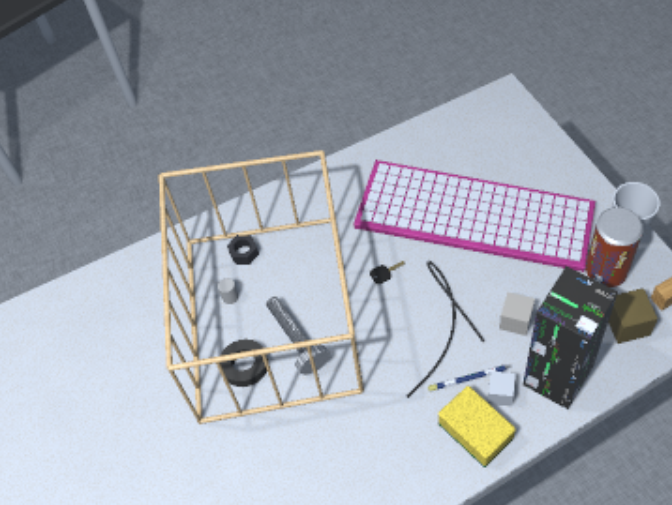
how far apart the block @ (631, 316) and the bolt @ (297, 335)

0.46m or so.

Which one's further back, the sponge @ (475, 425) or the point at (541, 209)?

The more distant is the point at (541, 209).

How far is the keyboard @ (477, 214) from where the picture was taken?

It's roughly 1.36m from the lens.

